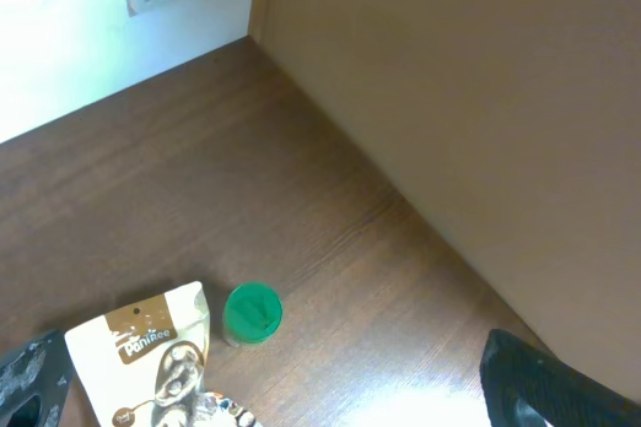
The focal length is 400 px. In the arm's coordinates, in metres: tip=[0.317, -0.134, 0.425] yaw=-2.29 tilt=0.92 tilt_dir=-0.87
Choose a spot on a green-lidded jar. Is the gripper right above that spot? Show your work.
Green-lidded jar: at (253, 306)
Where the gripper would land: (211, 395)
Gap right in the image ≈ 0.039 m
Gap up in the image ≈ 0.092 m
Image right, in the arm's axes = (cos(yaw), sin(yaw)) = (cos(-2.29), sin(-2.29)) = (-0.659, -0.752)
Image up, in the arm's axes = (-sin(yaw), cos(yaw)) = (0.752, -0.659)
Move = gap right × image right + gap up × image up = 0.039 × (-0.659, -0.752) + 0.092 × (0.752, -0.659) = (0.043, -0.090) m
Goal = tip + move = (0.317, -0.134) + (0.043, -0.090) = (0.360, -0.224) m
Length of the move = √(0.043² + (-0.090)²) = 0.100 m
Lined up (within 0.02 m)? 0.100 ≥ 0.02, so no
